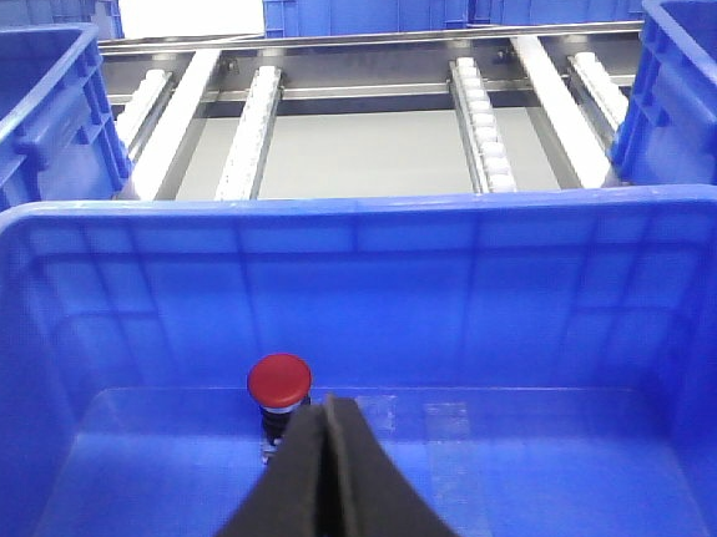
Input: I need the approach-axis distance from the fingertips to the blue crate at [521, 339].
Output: approx. 0.272m
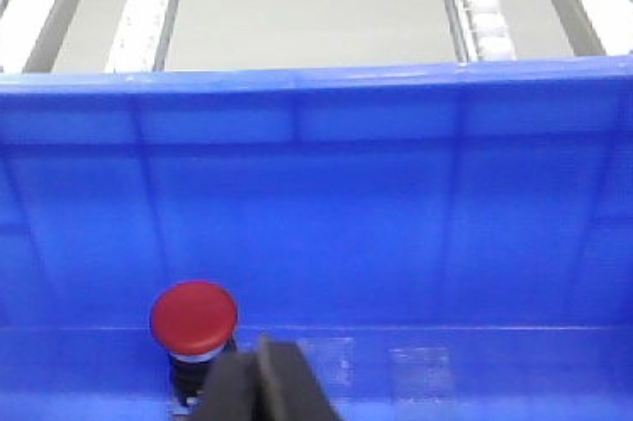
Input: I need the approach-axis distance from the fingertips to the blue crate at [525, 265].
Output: approx. 0.274m
